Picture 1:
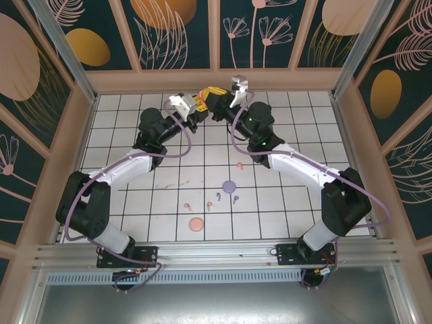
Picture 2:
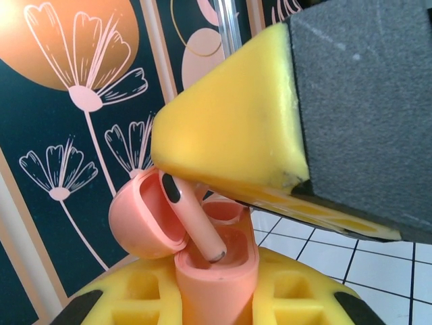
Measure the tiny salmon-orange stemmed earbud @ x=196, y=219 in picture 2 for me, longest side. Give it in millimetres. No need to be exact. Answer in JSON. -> {"estimate_mm": 25}
